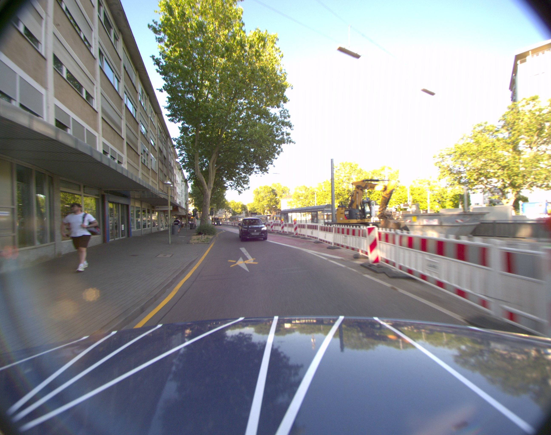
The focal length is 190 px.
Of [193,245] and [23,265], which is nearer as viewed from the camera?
[23,265]

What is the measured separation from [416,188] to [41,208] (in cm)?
8022

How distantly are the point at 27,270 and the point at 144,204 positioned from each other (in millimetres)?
14594

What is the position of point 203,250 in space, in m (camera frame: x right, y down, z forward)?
(-4.02, 1.73, 10.66)

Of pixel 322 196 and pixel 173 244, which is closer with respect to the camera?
pixel 173 244

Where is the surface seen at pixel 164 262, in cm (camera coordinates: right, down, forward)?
(-437, 166, 751)

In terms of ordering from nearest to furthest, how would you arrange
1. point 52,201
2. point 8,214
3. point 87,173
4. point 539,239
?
point 8,214
point 87,173
point 52,201
point 539,239

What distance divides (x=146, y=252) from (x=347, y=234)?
9.33 meters

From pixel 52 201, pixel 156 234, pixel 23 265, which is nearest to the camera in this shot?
pixel 23 265

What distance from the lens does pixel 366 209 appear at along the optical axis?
54.4ft

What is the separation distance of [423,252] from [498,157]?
38020 millimetres

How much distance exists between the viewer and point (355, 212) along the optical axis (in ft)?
51.6

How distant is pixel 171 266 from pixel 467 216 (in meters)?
13.8

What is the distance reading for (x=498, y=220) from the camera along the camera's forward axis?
10.5 meters

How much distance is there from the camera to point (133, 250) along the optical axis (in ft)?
31.8

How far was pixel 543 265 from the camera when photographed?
557 cm

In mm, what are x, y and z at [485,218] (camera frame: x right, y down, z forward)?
(11848, -54, 10965)

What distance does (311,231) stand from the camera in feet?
40.4

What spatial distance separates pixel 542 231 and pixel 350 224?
386 inches

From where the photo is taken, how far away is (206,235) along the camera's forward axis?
56.6 ft

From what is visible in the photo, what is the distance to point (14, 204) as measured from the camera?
543 centimetres

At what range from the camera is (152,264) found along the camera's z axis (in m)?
7.05

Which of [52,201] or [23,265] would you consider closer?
[23,265]
